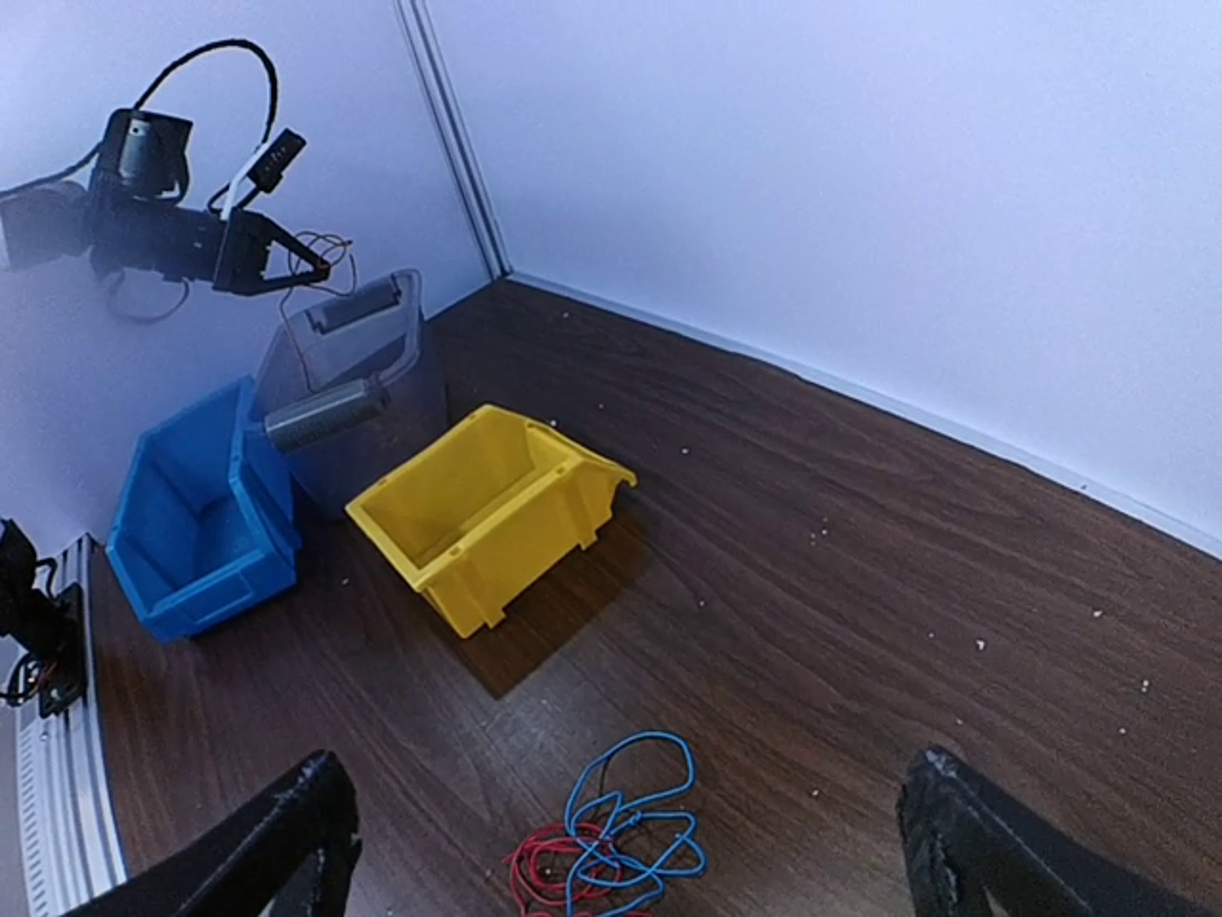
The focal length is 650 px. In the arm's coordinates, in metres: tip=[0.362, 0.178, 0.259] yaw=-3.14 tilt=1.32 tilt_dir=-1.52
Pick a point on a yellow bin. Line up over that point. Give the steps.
Yellow bin: pixel (482, 549)
Where the gripper would land: below the picture
Error right in the picture ≈ -0.130 m
Error up in the picture ≈ 0.241 m
Picture right, in the arm's axes = (cos(yaw), sin(yaw)) = (cos(-3.14), sin(-3.14)) = (-1.000, -0.002)
Picture up, in the arm's axes = (-sin(yaw), cos(yaw)) = (0.002, -1.000)
Move = error right · picture right + error up · picture up = -0.130 · (-1.000, -0.002) + 0.241 · (0.002, -1.000) = (0.130, -0.241) m
New position = tip + move = (0.362, 0.178) + (0.130, -0.241) = (0.492, -0.063) m
Length of the move = √(0.130² + (-0.241)²) = 0.274 m
Already lined up (within 0.02 m)? 0.274 ≥ 0.02, so no
